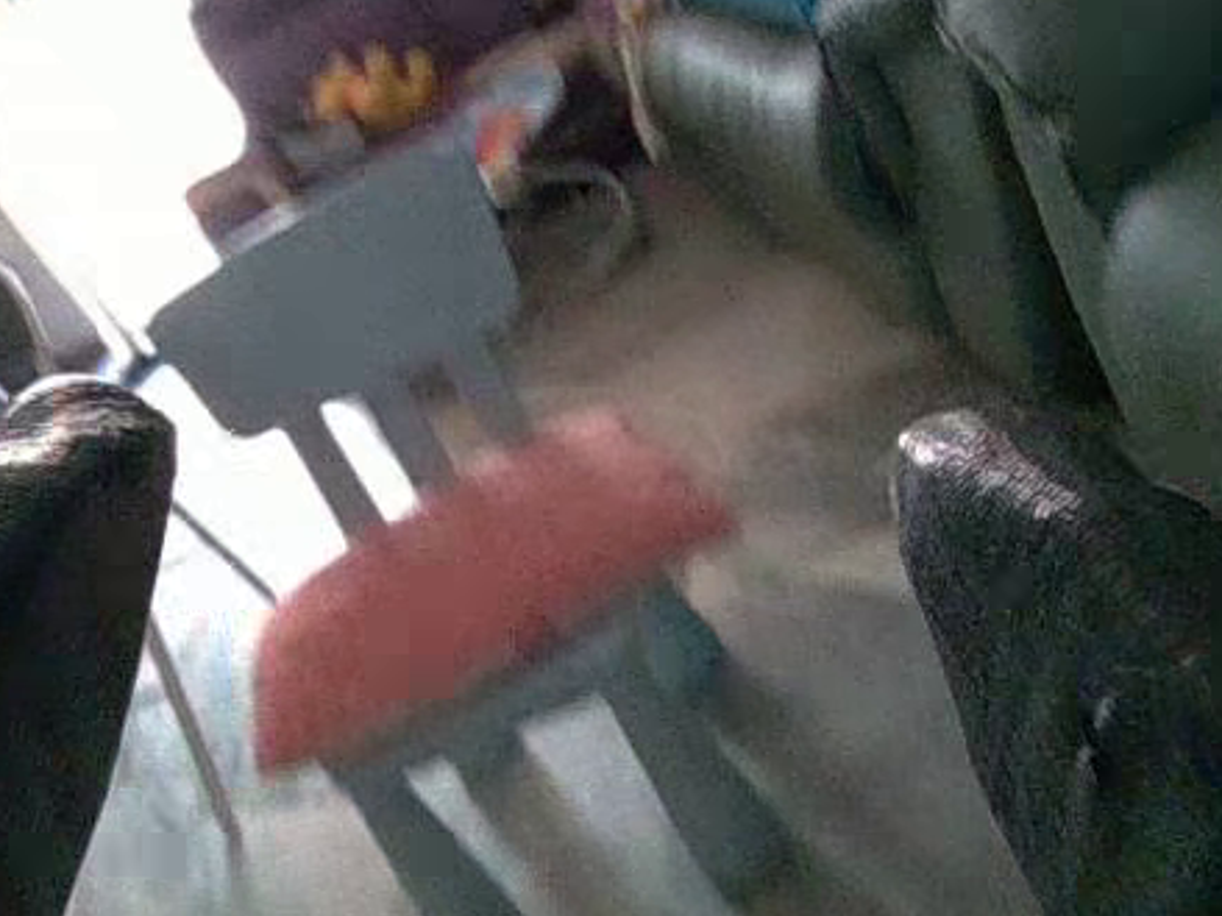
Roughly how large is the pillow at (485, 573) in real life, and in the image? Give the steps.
True span ~ 40.5 cm
Opposite edges: (255, 718), (672, 457)
Apparent span = sqrt((672 - 255)**2 + (718 - 457)**2) = 492 px
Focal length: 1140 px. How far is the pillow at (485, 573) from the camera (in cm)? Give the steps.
Depth = focal length * true span / apparent span = 1140 * 40.5 / 492 = 93.8 cm
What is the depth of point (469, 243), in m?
1.022
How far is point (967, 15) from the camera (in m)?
0.854
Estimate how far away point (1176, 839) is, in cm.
6.4
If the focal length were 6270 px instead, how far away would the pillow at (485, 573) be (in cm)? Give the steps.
Depth = focal length * true span / apparent span = 6270 * 40.5 / 492 = 516.1 cm
